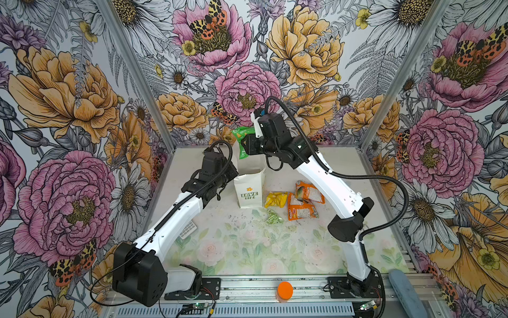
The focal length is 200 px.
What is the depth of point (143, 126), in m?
0.979
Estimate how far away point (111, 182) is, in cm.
76.8
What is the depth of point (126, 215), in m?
0.855
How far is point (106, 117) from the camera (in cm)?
74.2
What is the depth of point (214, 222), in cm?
93.0
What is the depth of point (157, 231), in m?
0.453
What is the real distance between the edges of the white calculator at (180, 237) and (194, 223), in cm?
7.9
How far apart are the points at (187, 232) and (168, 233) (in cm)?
46.3
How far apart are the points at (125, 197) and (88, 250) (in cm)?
23.4
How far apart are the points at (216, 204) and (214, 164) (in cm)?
43.2
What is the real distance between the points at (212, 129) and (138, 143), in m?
0.391
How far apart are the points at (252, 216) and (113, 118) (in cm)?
69.6
